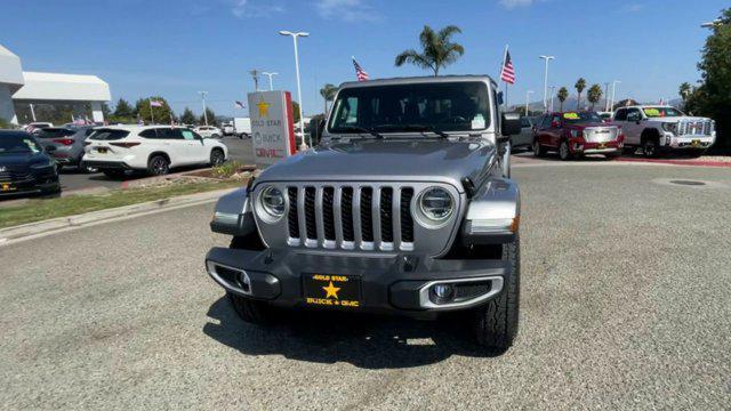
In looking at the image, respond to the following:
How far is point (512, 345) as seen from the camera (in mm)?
3037

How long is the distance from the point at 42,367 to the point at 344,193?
242cm

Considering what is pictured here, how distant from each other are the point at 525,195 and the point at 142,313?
7031 millimetres

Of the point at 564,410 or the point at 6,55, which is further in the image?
the point at 6,55

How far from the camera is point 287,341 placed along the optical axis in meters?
3.28

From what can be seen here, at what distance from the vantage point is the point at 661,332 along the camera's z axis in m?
3.15

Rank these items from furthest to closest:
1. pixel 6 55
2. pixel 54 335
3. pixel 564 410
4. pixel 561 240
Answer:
pixel 6 55 > pixel 561 240 > pixel 54 335 > pixel 564 410

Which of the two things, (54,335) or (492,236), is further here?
(54,335)

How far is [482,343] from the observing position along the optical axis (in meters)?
2.90

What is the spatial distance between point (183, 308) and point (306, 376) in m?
1.60

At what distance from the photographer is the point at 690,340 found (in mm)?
3020

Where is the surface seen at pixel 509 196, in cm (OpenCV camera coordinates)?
(85, -5, 266)

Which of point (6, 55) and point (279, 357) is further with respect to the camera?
point (6, 55)

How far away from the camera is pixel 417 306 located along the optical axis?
2.36m

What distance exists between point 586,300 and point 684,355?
91 cm

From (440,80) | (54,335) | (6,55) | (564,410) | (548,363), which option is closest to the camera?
(564,410)

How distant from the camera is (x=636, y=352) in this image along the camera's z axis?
2.92 metres

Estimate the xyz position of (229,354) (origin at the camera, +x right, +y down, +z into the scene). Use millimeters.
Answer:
(-947, 1034, 3137)

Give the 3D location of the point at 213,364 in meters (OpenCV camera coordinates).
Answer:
(-1.02, 1.06, 3.01)

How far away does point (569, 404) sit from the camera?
2.45 meters

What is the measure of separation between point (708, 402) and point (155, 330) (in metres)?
3.64

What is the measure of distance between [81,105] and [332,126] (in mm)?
74837

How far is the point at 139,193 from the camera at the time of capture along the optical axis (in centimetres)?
1025
